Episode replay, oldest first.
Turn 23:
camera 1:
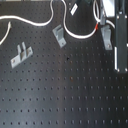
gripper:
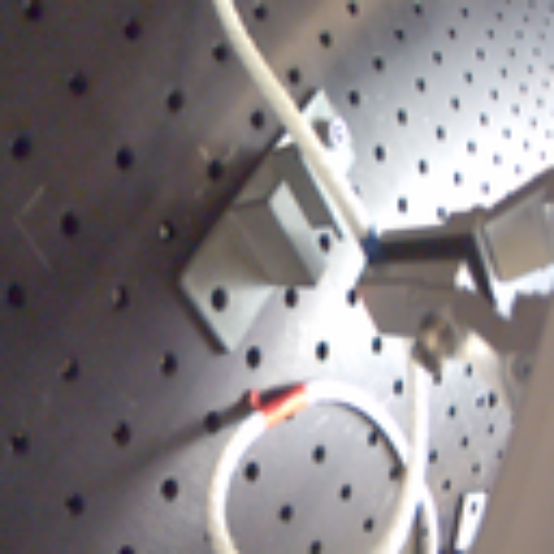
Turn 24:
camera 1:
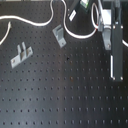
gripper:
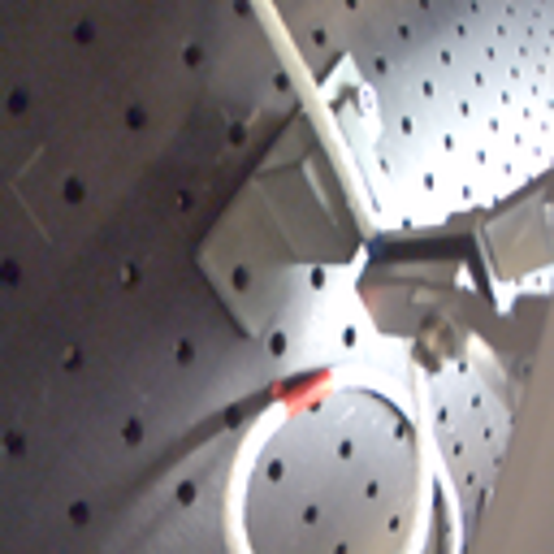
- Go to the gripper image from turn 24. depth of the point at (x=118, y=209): 12.5cm
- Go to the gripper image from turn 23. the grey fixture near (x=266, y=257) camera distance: 16.7cm
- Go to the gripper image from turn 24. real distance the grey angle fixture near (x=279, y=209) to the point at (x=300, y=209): 1.1cm
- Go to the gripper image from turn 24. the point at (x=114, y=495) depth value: 12.5cm
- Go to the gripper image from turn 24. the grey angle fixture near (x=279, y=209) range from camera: 14.8cm
